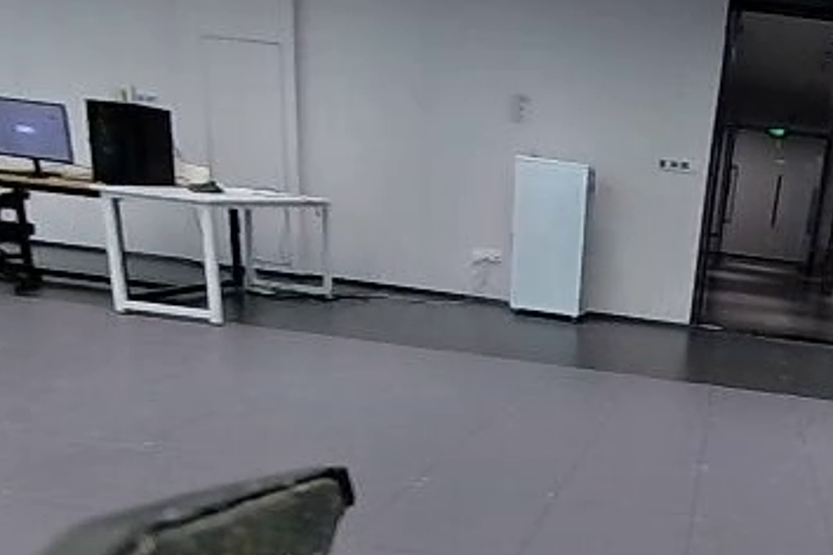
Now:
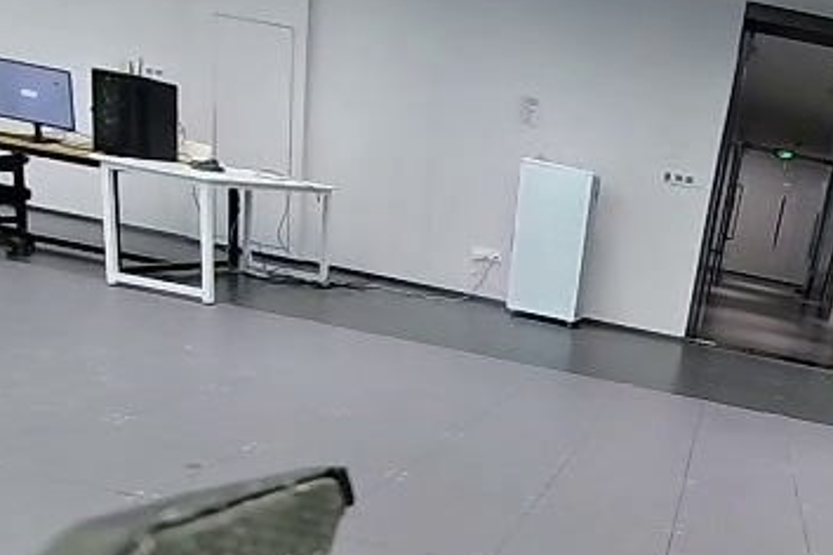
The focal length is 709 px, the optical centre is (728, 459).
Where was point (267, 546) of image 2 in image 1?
on the gripper
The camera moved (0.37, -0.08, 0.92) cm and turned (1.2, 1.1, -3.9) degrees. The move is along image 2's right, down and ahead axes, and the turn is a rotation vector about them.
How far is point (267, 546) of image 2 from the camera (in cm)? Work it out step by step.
Same point in image 1: it moves with the camera, so can't triangulate
Depth ≈ 8.6 cm
